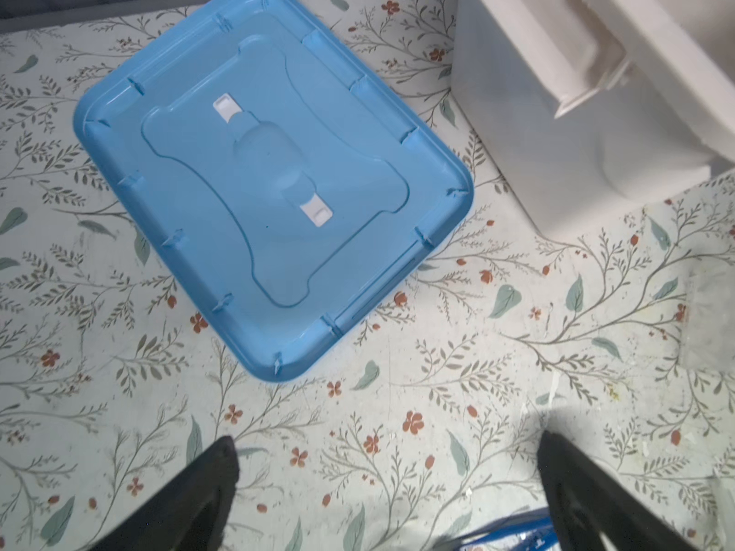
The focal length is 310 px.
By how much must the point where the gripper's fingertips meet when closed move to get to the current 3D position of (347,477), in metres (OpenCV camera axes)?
(-0.020, 0.095, 0.147)

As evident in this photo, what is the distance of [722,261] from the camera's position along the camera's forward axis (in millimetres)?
248

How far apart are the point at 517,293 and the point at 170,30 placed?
413 millimetres

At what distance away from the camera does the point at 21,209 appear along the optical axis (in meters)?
0.316

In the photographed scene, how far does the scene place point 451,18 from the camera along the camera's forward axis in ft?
1.067

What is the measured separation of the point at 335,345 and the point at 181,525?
0.576ft

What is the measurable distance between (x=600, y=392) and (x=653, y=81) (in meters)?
0.216

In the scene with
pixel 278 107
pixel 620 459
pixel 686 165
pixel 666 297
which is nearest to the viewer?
pixel 686 165

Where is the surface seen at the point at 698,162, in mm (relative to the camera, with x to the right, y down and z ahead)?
(143, -46, 123)

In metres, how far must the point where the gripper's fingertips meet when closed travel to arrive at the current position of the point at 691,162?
0.170

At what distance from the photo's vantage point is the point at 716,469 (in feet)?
0.711

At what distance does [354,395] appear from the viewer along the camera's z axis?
0.254 metres

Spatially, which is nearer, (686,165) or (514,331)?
(686,165)

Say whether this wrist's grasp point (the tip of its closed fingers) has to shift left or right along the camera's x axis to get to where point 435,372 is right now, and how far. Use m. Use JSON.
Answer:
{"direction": "right", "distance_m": 0.050}

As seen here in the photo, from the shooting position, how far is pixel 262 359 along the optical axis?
0.261 metres

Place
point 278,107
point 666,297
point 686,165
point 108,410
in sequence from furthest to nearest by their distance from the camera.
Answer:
point 278,107 → point 108,410 → point 666,297 → point 686,165

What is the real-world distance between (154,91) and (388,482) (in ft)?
1.328

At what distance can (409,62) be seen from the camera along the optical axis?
0.317m

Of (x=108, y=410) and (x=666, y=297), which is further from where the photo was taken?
(x=108, y=410)

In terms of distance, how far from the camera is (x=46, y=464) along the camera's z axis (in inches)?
10.40

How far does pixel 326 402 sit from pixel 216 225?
17.5 centimetres

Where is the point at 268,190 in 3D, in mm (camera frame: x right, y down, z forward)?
(-90, -73, 293)

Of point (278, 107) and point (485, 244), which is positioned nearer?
point (485, 244)

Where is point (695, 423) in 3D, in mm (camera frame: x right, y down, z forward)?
(257, 109, 225)

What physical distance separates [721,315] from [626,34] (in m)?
0.260

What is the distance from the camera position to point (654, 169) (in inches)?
5.56

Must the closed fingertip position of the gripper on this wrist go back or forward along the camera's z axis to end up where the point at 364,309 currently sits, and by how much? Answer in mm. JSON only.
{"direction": "forward", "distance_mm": 164}
